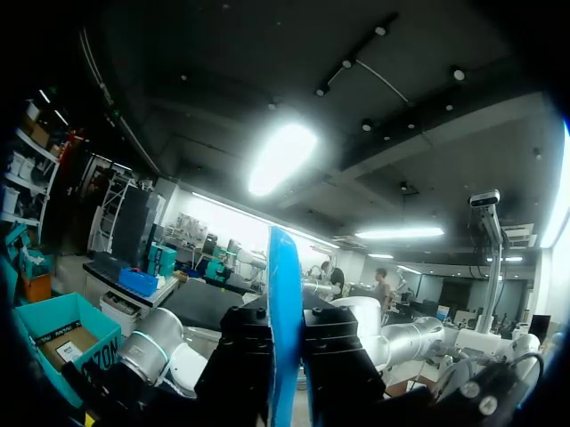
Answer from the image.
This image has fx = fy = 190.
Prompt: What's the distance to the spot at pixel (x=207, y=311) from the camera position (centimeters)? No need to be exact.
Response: Roughly 120 cm.

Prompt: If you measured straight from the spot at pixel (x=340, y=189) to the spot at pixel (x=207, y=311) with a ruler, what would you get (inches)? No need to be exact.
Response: About 122 in.

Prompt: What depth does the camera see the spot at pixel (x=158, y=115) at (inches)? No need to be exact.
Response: Roughly 98 in from the viewpoint.

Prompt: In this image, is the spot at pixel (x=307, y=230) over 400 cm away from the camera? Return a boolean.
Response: True

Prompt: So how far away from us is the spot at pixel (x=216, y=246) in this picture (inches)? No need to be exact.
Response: It's about 197 in away.

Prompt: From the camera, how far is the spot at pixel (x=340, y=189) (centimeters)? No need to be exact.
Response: It's 352 cm away.

